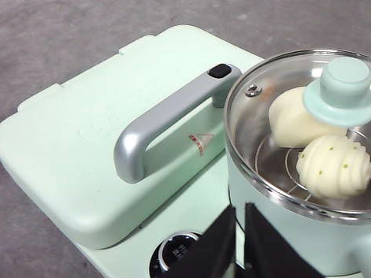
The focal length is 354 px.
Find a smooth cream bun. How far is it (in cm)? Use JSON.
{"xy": [293, 120], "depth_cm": 28.4}
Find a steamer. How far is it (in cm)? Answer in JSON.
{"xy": [296, 227], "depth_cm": 22.4}
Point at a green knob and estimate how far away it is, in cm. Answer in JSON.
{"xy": [340, 90], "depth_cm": 22.0}
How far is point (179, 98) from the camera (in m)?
0.291
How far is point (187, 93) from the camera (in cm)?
29.5
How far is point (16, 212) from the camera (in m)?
0.360
